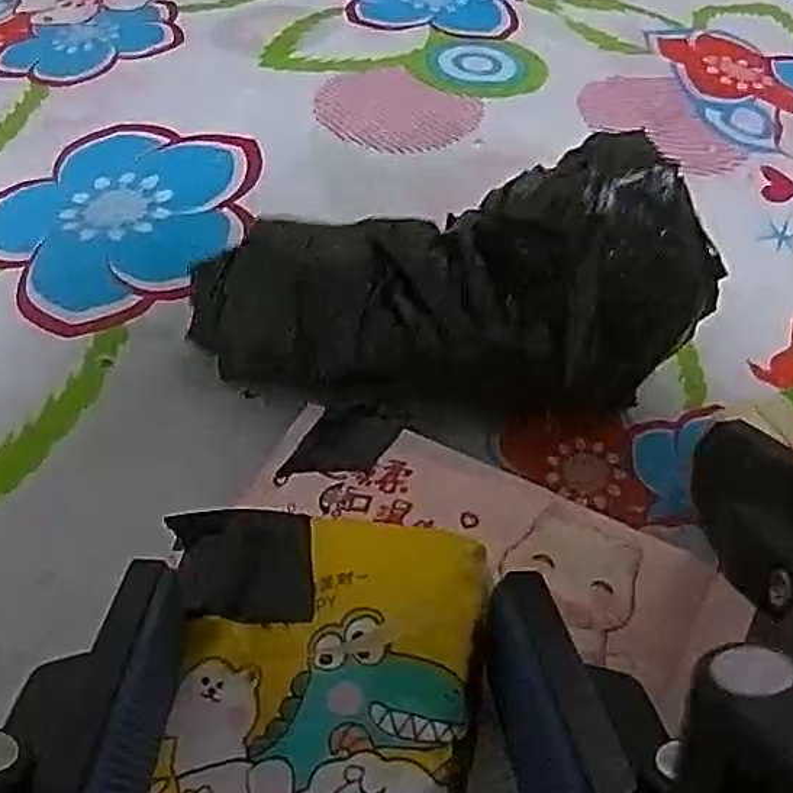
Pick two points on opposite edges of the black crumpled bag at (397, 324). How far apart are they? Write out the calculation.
Physical size ≈ 10.3 cm
Edge pixels: (217, 370), (715, 245)
Size in pixels = √((715 − 217)² + (370 − 245)²) = 513 px
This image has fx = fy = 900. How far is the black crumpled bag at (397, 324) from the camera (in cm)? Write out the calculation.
Depth = focal length × physical size / size in pixels = 900 × 10.3 / 513 = 18.1 cm
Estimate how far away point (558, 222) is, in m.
0.162
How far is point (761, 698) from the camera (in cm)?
6.3
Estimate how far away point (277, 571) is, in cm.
11.9
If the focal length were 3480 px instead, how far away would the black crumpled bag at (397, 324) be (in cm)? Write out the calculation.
Depth = focal length × physical size / size in pixels = 3480 × 10.3 / 513 = 69.9 cm
